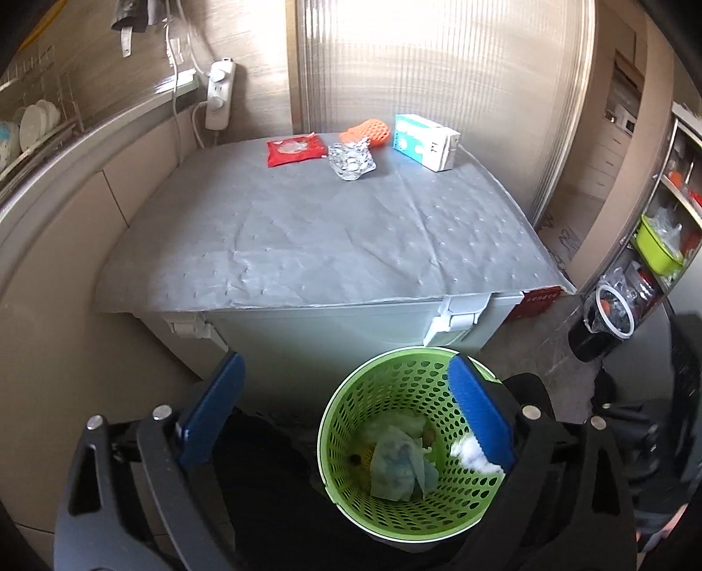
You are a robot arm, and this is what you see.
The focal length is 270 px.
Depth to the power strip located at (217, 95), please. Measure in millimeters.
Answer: 418mm
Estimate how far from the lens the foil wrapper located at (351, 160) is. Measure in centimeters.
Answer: 36.0cm
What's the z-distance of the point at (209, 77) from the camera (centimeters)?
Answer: 37.9cm
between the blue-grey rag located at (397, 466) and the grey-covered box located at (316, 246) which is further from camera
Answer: the blue-grey rag
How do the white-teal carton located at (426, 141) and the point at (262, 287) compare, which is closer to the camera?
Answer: the point at (262, 287)
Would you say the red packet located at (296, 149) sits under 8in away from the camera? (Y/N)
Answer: N
